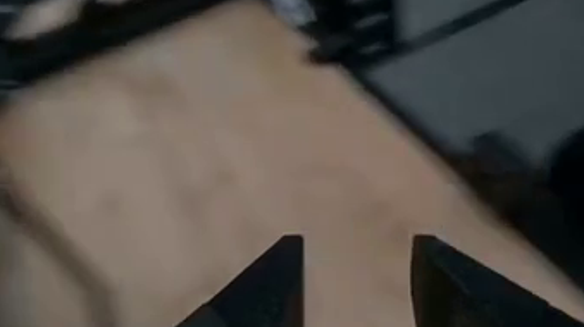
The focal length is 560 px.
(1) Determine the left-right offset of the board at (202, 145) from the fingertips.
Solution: left 5 in
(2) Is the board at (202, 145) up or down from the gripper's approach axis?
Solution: down
